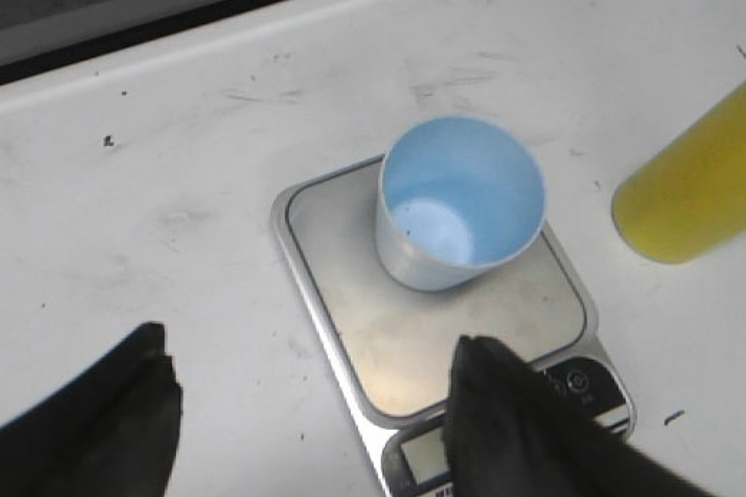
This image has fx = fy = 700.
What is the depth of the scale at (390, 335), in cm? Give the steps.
True span ≈ 14.5 cm
Edges: (333, 370), (572, 271)
Span in pixels = √((572 - 333)² + (370 - 271)²) = 259 px
Distance from the camera = focal length · true span / span in pixels = 700 · 14.5 / 259 = 39.2 cm
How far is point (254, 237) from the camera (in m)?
0.42
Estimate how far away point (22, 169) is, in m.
0.42
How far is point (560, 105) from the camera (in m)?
0.48
